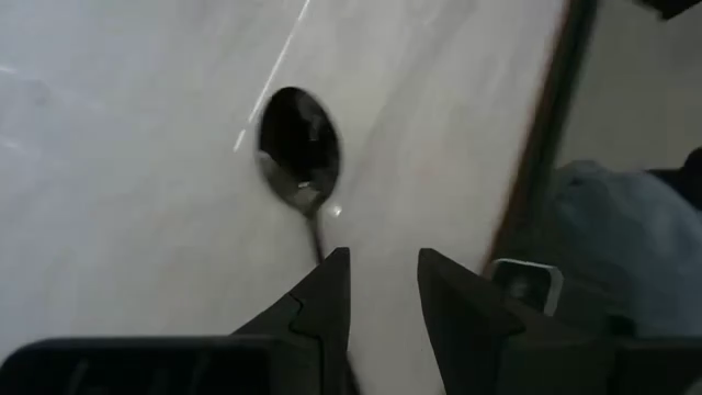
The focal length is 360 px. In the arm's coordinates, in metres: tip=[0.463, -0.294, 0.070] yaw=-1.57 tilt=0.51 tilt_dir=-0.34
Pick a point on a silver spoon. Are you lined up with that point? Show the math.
Silver spoon: pixel (298, 153)
Where the gripper would land: (351, 256)
Gap right in the picture ~ -0.026 m
Gap up in the picture ~ 0.047 m
Picture right, in the arm's axes = (cos(yaw), sin(yaw)) = (cos(-1.57), sin(-1.57)) = (0.001, -1.000)
Picture up, in the arm's axes = (-sin(yaw), cos(yaw)) = (1.000, 0.001)
Move = gap right * picture right + gap up * picture up = -0.026 * (0.001, -1.000) + 0.047 * (1.000, 0.001) = (0.047, 0.026) m
New position = tip + move = (0.463, -0.294) + (0.047, 0.026) = (0.510, -0.268) m
Distance to move = sqrt(0.047**2 + 0.026**2) = 0.054 m
Lined up (within 0.02 m)? 0.054 >= 0.02, so no
